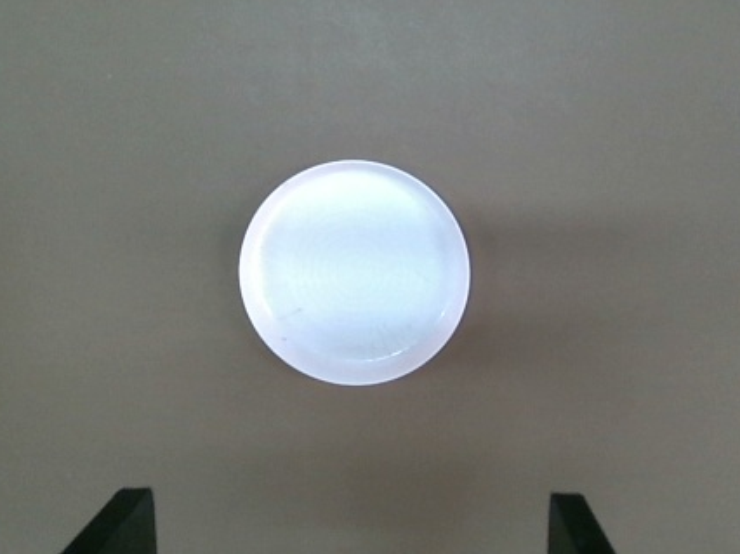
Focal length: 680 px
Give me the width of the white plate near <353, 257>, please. ~7.2 inches
